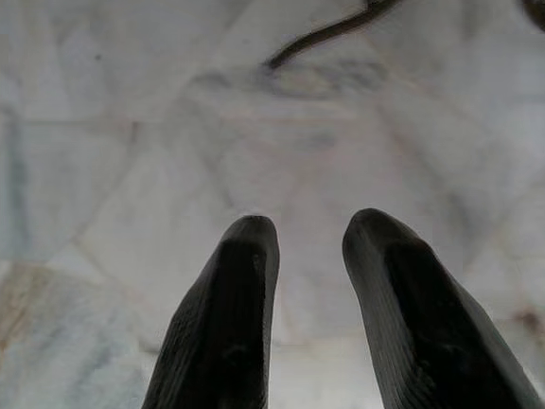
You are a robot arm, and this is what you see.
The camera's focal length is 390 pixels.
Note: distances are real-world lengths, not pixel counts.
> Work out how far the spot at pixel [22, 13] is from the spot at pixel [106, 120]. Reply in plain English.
The distance from the spot at pixel [22, 13] to the spot at pixel [106, 120] is 36.2 centimeters.
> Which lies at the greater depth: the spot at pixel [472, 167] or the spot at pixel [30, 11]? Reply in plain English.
Between the spot at pixel [30, 11] and the spot at pixel [472, 167], the one that lies farther from the camera is the spot at pixel [30, 11].
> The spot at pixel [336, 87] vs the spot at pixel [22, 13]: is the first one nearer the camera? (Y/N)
Y
